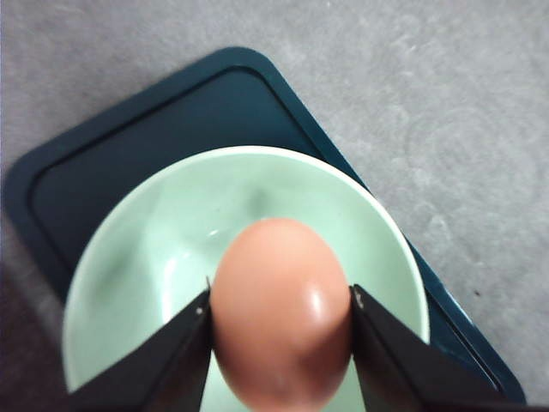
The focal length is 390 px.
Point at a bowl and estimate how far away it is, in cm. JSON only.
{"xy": [151, 255], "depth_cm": 17.6}
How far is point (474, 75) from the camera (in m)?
0.268
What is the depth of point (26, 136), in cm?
21.1
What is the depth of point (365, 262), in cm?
18.3
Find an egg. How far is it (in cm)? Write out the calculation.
Pixel: (280, 295)
Edges: (212, 315), (350, 315)
Apparent size = 350 - 212 = 138 px
Physical size: about 3.8 cm
Distance = focal length * physical size / apparent size = 390 * 3.8 / 138 = 10.7 cm
